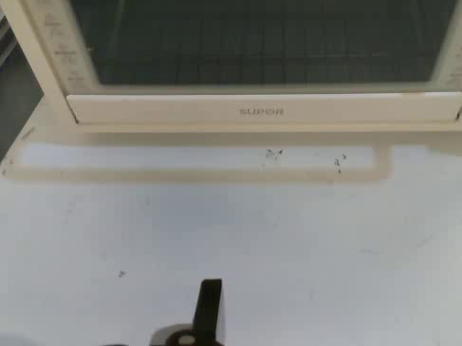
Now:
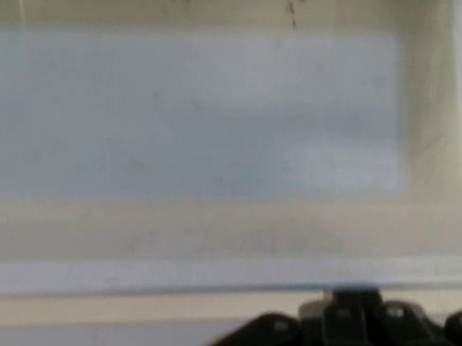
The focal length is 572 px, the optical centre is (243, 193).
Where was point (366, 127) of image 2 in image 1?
[385, 227]
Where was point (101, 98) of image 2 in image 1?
[227, 210]
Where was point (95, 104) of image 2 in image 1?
[224, 214]
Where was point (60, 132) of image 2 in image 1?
[204, 229]
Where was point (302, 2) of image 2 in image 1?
[345, 156]
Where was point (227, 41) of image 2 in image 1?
[300, 178]
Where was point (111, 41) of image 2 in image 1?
[233, 179]
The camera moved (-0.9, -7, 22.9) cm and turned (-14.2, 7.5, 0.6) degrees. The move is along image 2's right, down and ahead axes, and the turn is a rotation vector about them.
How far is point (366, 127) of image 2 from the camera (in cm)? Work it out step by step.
Same point in image 1: (385, 227)
Lens distortion: small
Corrected for the turn = (385, 227) rotated by (14.2, -7.5, -0.6) degrees = (308, 83)
Shift in x = 308 − 366 = -58 px
Pixels from centre = 308 − 243 = 65 px
Depth = (focal length × move right − pixels from centre × move ahead) ÷ shift = (572 × (-0.9) − 65 × 22.9) ÷ (-58) = (-514.8 − 1488.5) ÷ (-58) = -2003.3 ÷ (-58) = 34.5 cm
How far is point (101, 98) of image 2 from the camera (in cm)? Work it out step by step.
Same point in image 1: (227, 210)
Lens distortion: small
Corrected for the turn = (227, 210) rotated by (14.2, -7.5, -0.6) degrees = (149, 66)
Shift in x = 149 − 101 = 48 px
Pixels from centre = 149 − 243 = -94 px
Depth = (focal length × move right − pixels from centre × move ahead) ÷ shift = (572 × (-0.9) − (-94) × 22.9) ÷ 48 = (-514.8 − (-2152.6)) ÷ 48 = 1637.8 ÷ 48 = 34.1 cm
